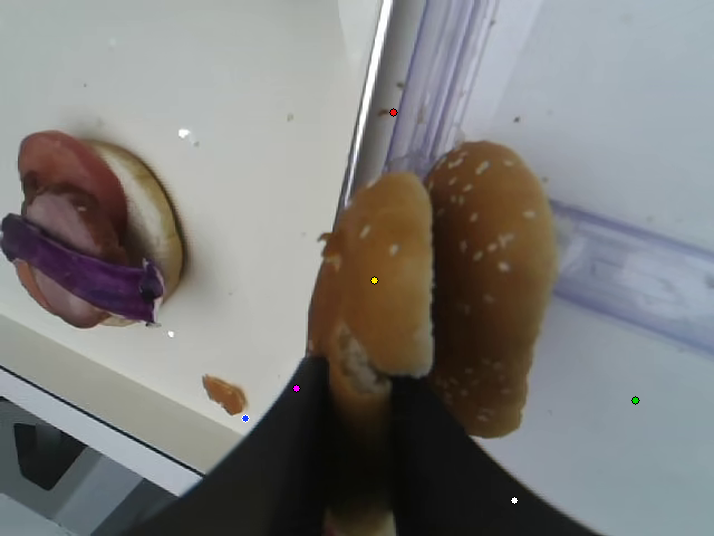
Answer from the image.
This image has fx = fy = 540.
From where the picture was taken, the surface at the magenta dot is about ten centimetres away.
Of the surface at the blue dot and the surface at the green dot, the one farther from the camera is the surface at the blue dot.
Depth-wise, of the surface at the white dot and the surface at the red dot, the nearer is the surface at the white dot.
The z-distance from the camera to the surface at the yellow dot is ten centimetres.
